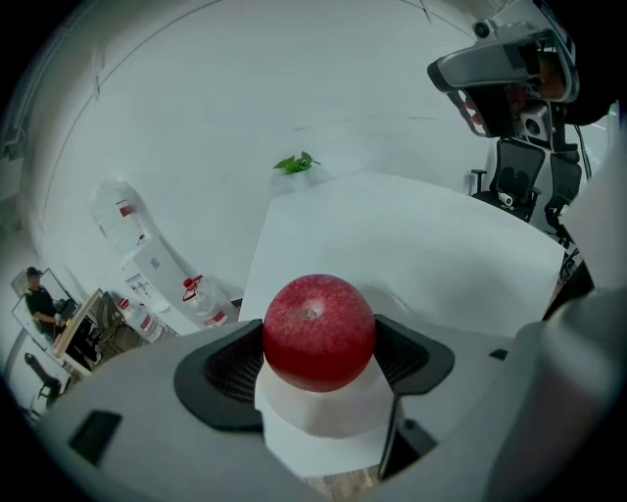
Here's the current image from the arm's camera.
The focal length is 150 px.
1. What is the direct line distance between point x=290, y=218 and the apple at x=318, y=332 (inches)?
That's roughly 16.2 inches.
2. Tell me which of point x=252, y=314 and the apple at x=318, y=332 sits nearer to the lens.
The apple at x=318, y=332 is closer.
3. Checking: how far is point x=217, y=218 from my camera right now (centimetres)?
Looks like 80.2 centimetres.
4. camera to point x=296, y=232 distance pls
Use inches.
Approximately 14.3 inches.
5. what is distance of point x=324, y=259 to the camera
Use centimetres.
26.5 centimetres from the camera.
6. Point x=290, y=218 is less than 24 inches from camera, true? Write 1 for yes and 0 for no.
1
